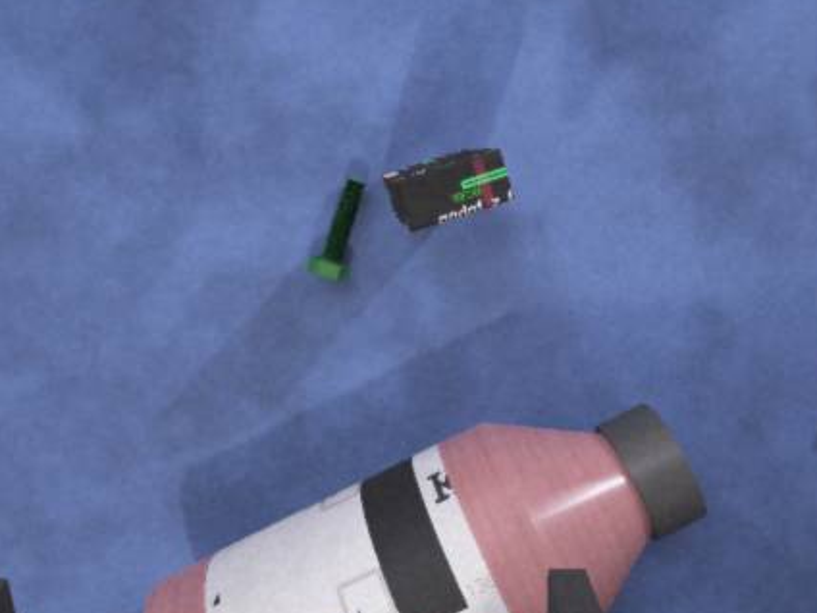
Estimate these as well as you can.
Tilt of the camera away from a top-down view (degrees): 12
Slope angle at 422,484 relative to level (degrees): 71
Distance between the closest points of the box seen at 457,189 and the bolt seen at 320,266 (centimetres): 0.4
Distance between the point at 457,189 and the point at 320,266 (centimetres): 5.6
